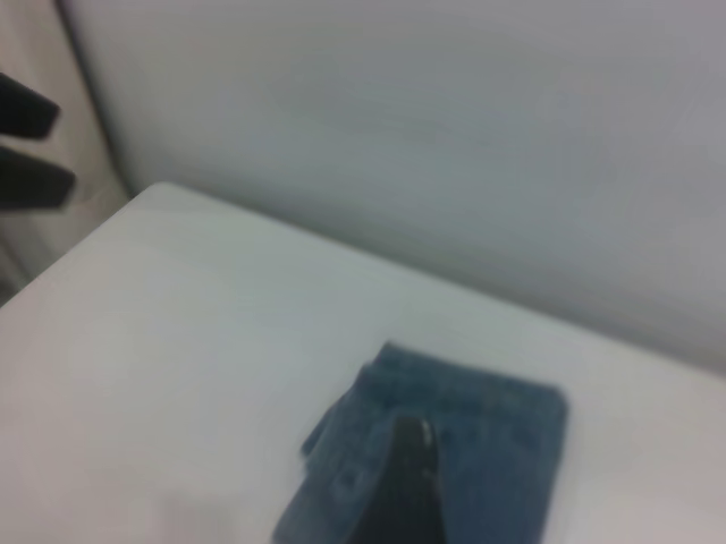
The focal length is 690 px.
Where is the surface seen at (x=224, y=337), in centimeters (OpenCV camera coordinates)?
(-16.4, 7.1, 85.6)

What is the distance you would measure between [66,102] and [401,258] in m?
0.558

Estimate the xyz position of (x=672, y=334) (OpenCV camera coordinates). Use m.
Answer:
(0.405, 0.071, 0.895)

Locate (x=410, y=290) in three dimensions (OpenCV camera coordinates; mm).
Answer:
(71, 15, 924)

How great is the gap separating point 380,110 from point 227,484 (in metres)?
0.484

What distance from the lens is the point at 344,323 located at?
0.889m

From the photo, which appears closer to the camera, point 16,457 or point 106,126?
point 16,457

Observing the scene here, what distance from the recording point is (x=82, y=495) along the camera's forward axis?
73.3cm

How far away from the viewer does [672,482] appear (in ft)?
2.344

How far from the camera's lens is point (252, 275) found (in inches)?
36.91

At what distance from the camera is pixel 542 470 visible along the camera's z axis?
72.7 centimetres

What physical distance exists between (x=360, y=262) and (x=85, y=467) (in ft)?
1.411

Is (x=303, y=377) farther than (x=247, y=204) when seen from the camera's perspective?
No

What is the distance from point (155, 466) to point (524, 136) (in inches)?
21.72

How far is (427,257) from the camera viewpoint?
1027mm

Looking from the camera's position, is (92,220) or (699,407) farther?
(92,220)

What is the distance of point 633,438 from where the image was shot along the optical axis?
754 millimetres

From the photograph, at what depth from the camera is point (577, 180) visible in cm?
80.8

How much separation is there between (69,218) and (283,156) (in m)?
0.378

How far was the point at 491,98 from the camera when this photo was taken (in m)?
0.786

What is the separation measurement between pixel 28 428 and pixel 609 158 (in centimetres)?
72.0
